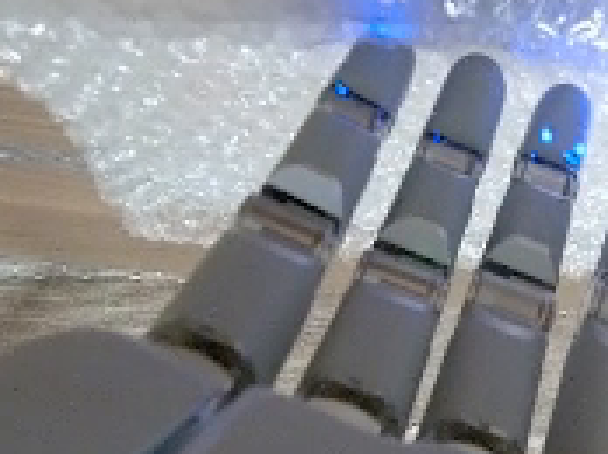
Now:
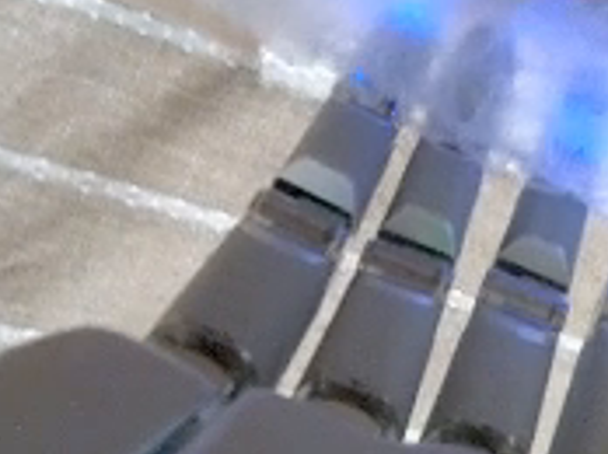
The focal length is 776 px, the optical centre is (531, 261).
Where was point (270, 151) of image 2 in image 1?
hidden
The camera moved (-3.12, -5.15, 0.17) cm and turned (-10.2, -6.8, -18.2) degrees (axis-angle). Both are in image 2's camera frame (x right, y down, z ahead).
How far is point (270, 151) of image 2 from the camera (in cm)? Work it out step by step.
In image 1: hidden, so can't triangulate
Depth ~ 56.3 cm
